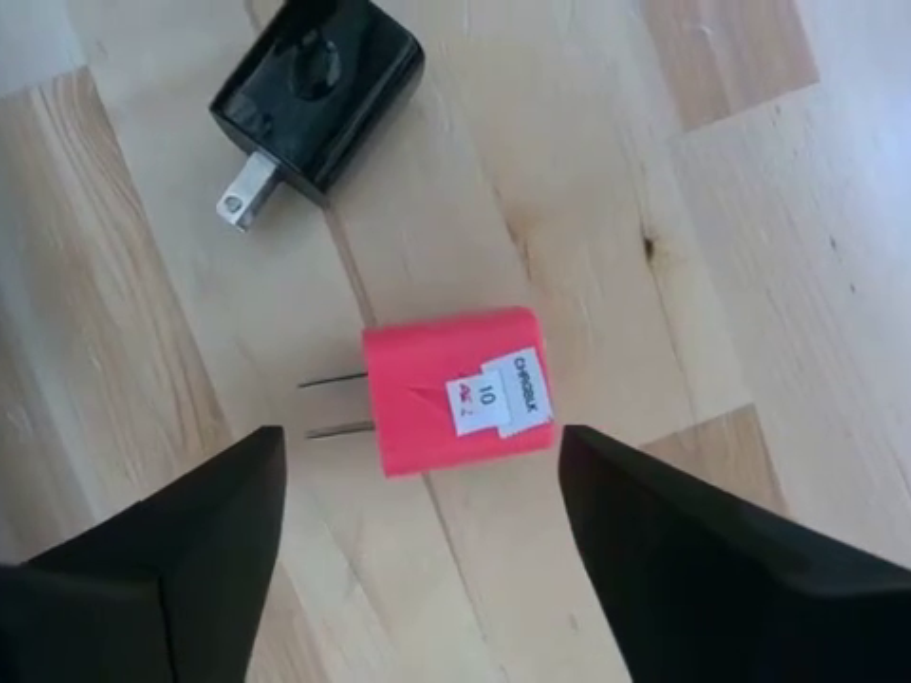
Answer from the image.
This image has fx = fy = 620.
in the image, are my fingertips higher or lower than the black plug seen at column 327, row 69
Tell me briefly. The fingertips are lower in the image.
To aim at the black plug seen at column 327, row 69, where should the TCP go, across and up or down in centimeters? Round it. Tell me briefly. 2 cm to the left and 7 cm up, roughly.
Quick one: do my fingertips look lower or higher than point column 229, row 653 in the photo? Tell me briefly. In the photo, the fingertips appear higher than point column 229, row 653.
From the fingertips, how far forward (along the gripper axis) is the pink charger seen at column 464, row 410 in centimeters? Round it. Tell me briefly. 2 cm or so.
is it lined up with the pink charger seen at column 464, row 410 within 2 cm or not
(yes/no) yes
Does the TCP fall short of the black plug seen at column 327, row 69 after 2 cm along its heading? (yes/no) yes
